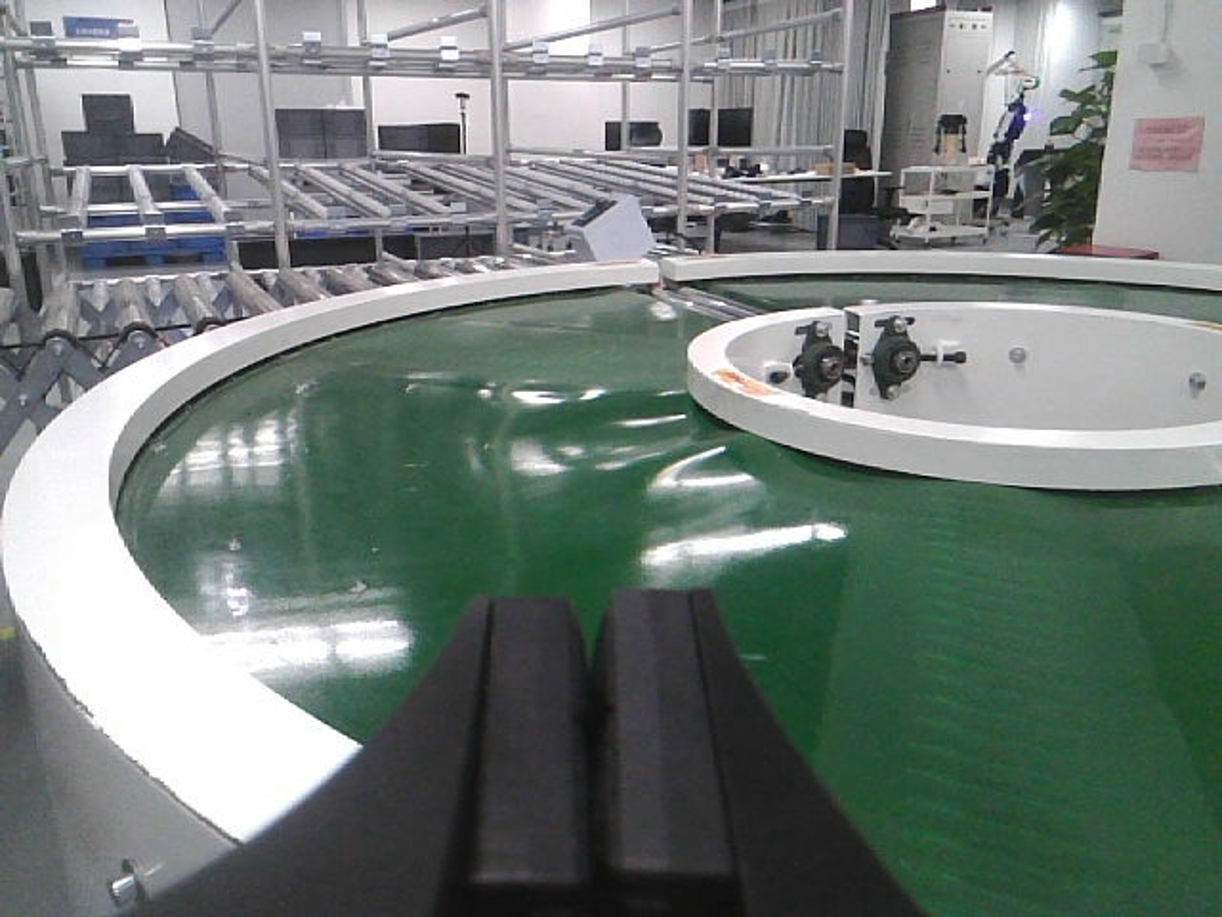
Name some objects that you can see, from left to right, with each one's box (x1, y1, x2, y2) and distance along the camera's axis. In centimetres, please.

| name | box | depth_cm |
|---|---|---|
| black metal valve | [792, 321, 846, 397] | 112.4 |
| black metal valve | [863, 315, 968, 399] | 116.7 |

